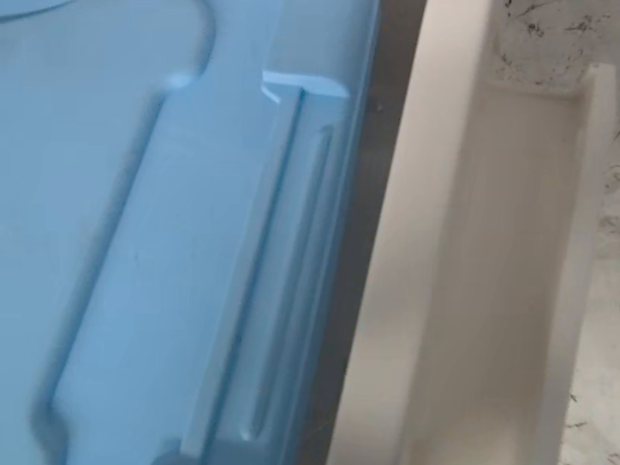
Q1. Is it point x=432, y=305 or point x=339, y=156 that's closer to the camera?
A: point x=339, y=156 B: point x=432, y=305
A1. B

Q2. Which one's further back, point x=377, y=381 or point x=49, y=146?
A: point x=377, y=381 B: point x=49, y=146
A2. B

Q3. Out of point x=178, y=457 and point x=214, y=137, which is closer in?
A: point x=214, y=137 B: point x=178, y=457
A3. B

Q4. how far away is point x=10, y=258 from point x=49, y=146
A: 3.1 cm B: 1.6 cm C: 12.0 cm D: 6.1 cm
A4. A

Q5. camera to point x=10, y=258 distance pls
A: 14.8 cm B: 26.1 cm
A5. A

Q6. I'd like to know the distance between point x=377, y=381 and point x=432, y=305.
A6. 1.7 cm

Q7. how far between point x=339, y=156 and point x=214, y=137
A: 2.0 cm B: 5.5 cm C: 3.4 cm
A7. C

